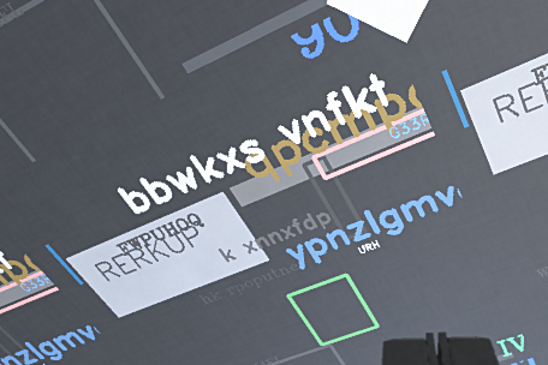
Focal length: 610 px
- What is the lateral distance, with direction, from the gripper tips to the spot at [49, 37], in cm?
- left: 21.0 cm
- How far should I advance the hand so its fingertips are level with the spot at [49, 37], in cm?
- 31.8 cm
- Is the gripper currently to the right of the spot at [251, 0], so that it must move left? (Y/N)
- Y
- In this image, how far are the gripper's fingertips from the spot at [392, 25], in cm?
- 26.5 cm
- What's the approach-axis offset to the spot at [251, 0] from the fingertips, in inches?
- 12.4 in
